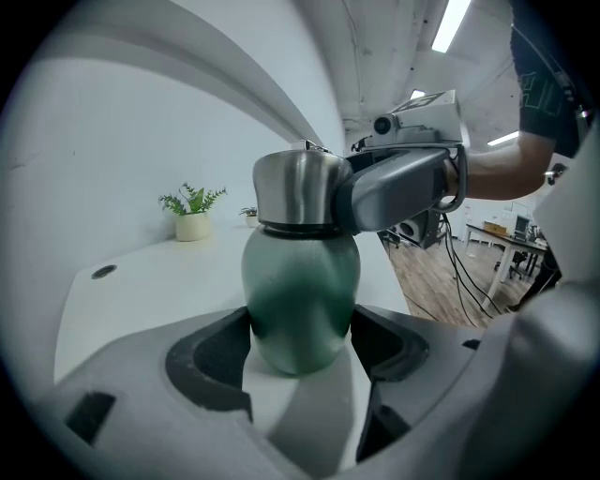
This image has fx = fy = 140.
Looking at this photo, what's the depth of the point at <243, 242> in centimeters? Looks like 37 centimetres.
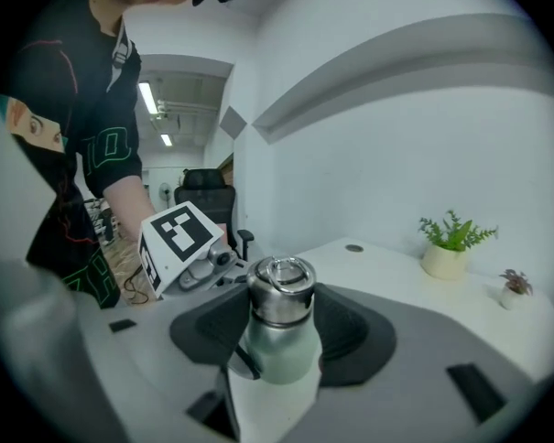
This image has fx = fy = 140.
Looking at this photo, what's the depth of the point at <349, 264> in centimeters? Looks like 36 centimetres.
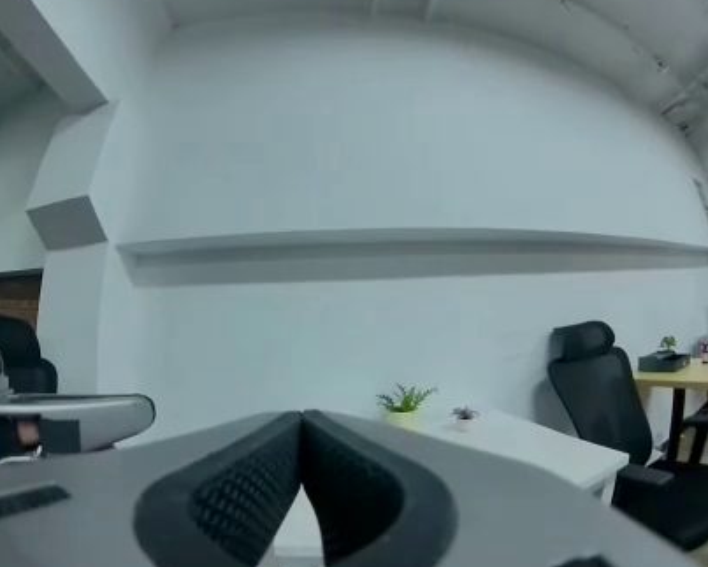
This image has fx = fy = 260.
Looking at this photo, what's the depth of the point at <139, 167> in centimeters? Looks like 84 centimetres.
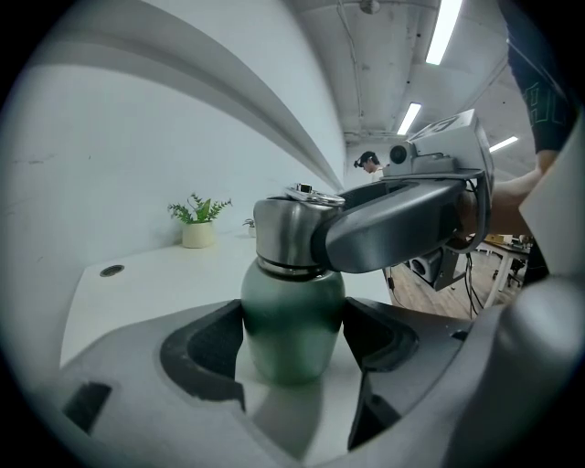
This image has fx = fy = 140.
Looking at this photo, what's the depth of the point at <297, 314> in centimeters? Looks like 6 centimetres.
